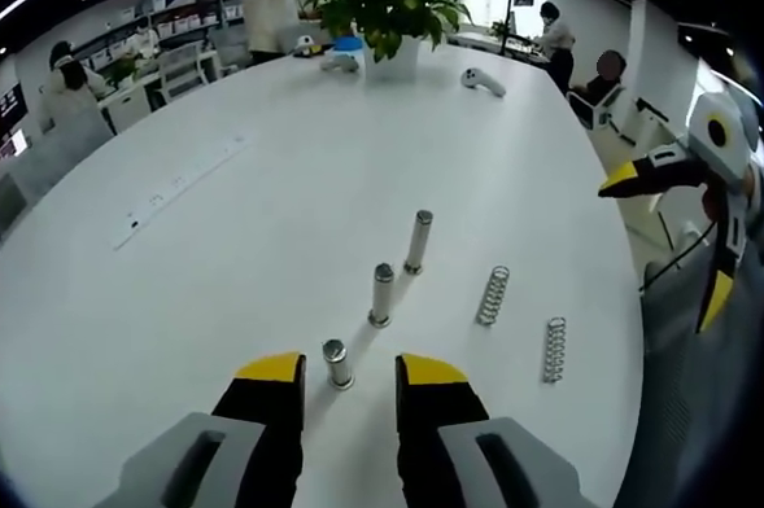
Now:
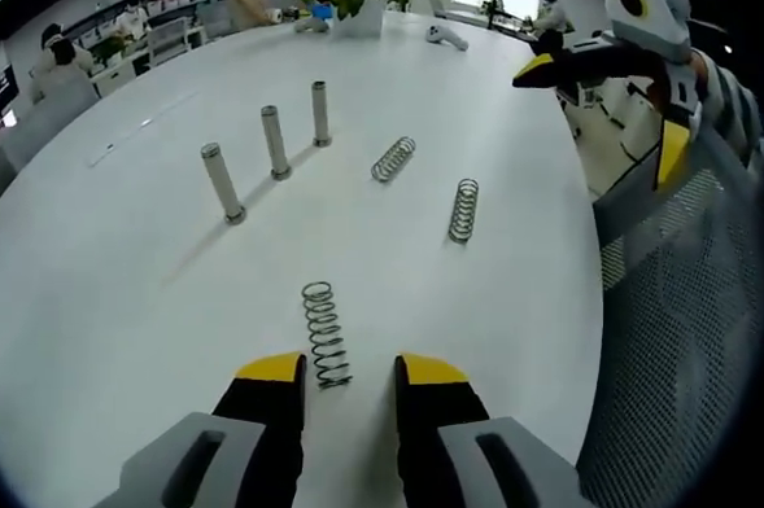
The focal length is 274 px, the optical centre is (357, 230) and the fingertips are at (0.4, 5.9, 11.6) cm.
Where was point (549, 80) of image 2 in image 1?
[629, 191]
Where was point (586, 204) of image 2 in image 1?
[633, 292]
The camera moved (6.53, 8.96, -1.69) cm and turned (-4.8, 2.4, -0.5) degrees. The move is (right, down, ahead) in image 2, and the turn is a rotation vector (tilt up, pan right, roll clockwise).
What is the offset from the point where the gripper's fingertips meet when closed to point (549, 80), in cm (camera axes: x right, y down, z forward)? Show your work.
Same point in image 1: (629, 191)
Lens distortion: too large to triangulate
Depth ≈ 16.9 cm
Right of the camera ≈ 16.8 cm
Down from the camera ≈ -13.1 cm
From the fingertips = (right, down, depth) − fingertips = (16.8, -13.1, 16.9) − (0.4, 5.9, 11.6) = (16.4, -19.0, 5.3) cm
Between the fingers? no
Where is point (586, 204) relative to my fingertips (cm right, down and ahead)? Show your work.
Same point in image 1: (633, 292)
Lens distortion: too large to triangulate
Depth ≈ 19.8 cm
Right of the camera ≈ 22.6 cm
Down from the camera ≈ -2.6 cm
From the fingertips = (right, down, depth) − fingertips = (22.6, -2.6, 19.8) − (0.4, 5.9, 11.6) = (22.2, -8.5, 8.2) cm
Between the fingers? no
